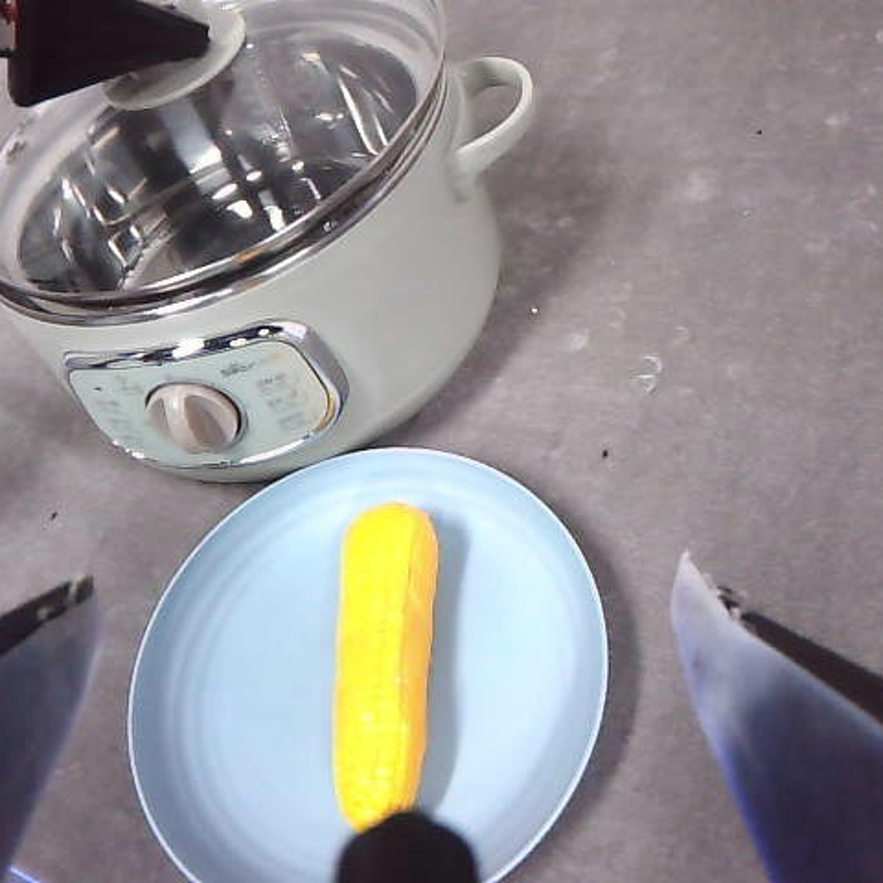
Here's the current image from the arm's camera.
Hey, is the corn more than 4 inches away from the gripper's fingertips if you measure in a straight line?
Yep
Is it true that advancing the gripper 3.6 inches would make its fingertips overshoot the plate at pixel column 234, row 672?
Nope
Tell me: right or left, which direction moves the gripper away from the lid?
Right
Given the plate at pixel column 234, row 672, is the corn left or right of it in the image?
Right
